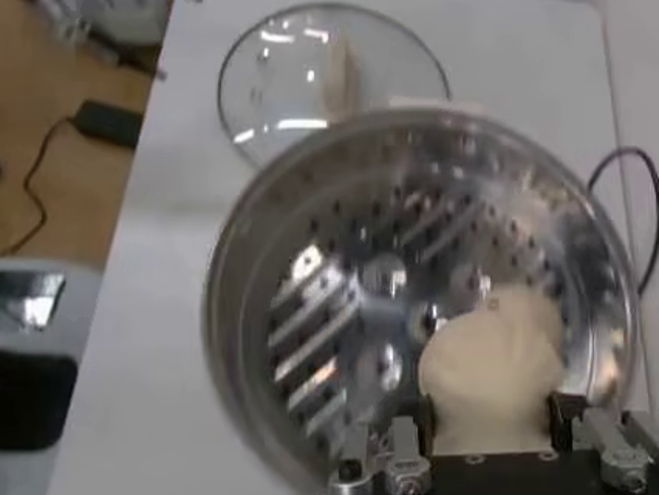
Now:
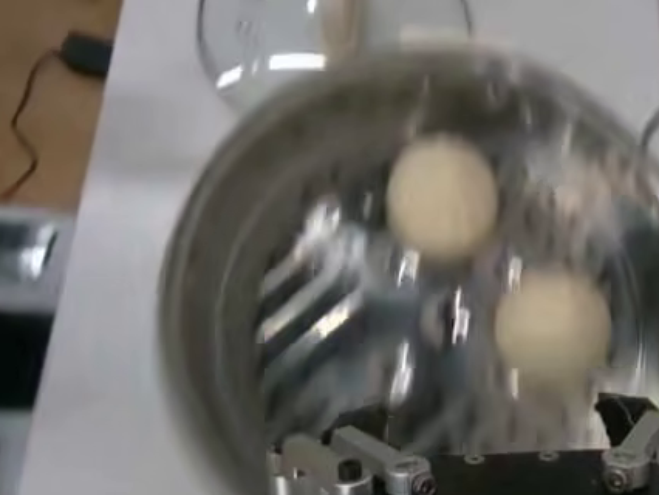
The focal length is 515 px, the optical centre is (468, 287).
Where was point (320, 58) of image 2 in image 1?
[322, 118]
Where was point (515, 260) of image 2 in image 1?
[485, 278]
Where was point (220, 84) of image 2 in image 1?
[236, 141]
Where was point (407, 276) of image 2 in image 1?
[395, 290]
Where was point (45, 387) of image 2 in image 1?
[73, 401]
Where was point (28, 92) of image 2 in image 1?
[42, 154]
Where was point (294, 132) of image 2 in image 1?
[306, 174]
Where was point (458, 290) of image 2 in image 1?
[437, 302]
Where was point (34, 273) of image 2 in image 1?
[40, 321]
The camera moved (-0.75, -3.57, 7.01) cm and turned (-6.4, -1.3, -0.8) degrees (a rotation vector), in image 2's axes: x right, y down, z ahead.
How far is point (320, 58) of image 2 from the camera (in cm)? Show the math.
Match in image 1: (322, 118)
Lens distortion: small
With the camera's turn undone = (322, 118) rotated by (6.4, 1.3, 0.8) degrees = (331, 51)
Shift in x = 331 - 320 = 11 px
Pixels from centre = 331 - 468 = -137 px
Depth = (focal length · move right - pixels from centre · move ahead) / shift = (515 · (-0.75) - (-137) · 7.01) / 11 = (-386.25 - (-960.37)) / 11 = 574.12 / 11 = 52.2 cm
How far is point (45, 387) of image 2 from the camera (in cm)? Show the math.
Match in image 1: (73, 401)
Lens distortion: small
With the camera's turn undone = (73, 401) rotated by (6.4, 1.3, 0.8) degrees = (97, 335)
Shift in x = 97 - 45 = 52 px
Pixels from centre = 97 - 468 = -371 px
Depth = (focal length · move right - pixels from centre · move ahead) / shift = (515 · (-0.75) - (-371) · 7.01) / 52 = (-386.25 - (-2600.71)) / 52 = 2214.46 / 52 = 42.6 cm
